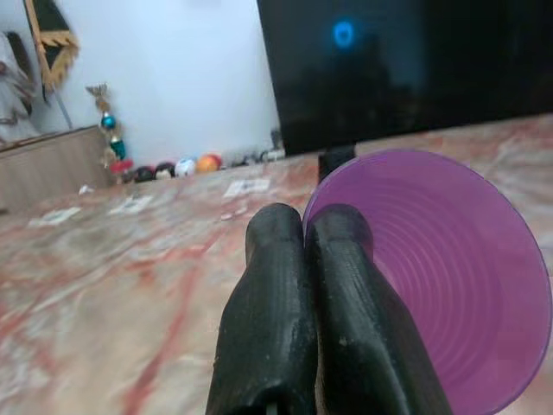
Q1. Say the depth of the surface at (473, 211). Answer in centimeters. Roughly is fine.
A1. Roughly 12 cm

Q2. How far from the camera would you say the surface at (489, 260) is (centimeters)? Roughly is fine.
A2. Roughly 11 cm

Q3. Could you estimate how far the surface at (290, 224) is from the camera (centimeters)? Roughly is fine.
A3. Roughly 10 cm

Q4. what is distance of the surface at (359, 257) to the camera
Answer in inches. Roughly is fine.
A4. Roughly 3 in

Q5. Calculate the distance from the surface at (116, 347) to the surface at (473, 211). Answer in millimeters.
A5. Roughly 356 mm

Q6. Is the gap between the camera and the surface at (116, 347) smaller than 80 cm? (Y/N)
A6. Y

